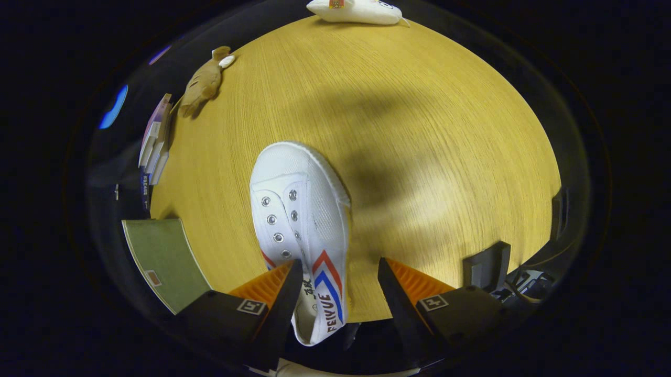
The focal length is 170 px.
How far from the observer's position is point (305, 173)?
133 millimetres

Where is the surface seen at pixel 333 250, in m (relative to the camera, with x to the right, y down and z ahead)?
(-0.006, 0.050, 0.129)

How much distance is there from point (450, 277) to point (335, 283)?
120 millimetres

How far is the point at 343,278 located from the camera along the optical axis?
0.131 meters

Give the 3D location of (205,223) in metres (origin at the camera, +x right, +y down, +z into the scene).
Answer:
(-0.240, 0.058, 0.233)

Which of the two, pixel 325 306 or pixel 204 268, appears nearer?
pixel 325 306

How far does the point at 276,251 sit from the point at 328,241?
5.5cm

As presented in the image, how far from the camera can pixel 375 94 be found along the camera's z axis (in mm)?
139

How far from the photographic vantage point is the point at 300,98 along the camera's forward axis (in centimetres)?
16.5

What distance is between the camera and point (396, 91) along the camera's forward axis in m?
0.133

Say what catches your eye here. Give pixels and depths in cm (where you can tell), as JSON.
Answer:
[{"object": "brown plush toy", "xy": [202, 84]}, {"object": "white canvas shoe", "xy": [299, 209], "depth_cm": 13.3}, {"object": "wooden table", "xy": [419, 131], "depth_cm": 13.2}]

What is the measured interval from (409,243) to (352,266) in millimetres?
65

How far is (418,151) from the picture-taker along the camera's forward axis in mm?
136

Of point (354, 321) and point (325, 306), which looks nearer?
point (325, 306)

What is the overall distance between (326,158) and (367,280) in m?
0.151

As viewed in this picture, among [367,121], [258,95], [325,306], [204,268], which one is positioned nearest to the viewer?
[325,306]

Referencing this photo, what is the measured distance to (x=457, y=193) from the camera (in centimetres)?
12.8

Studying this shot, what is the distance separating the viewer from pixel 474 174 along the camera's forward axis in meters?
0.120
